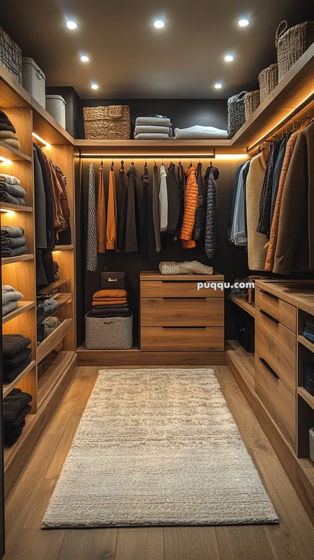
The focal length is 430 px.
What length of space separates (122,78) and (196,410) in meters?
2.84

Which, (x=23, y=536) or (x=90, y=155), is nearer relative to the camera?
(x=23, y=536)

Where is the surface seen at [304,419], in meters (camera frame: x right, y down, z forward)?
(0.70, 0.67, 2.05)

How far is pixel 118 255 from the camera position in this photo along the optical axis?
15.0 ft

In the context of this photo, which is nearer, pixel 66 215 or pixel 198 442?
pixel 198 442

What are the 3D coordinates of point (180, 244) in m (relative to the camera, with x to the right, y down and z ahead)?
(0.25, -0.38, 4.57)

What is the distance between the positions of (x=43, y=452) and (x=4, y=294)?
94 centimetres

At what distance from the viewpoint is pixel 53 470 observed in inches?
88.0

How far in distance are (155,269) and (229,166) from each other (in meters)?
1.33

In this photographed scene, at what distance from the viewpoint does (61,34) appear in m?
2.92

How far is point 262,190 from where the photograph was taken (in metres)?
2.93

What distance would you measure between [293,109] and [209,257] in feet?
5.41

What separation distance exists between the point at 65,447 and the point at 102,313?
1.81 m

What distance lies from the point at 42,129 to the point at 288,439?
8.76 feet

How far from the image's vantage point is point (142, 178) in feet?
14.2

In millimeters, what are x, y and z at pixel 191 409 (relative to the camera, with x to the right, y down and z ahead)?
(241, 902, 2998)

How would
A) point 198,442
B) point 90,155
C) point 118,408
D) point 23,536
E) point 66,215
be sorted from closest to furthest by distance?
point 23,536 < point 198,442 < point 118,408 < point 66,215 < point 90,155

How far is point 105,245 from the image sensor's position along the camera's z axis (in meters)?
4.32

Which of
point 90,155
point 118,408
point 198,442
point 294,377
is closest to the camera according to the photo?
point 294,377

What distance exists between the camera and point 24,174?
8.37 feet

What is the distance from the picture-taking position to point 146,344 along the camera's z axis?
162 inches

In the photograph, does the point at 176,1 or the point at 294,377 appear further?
the point at 176,1

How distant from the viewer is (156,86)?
3977 mm
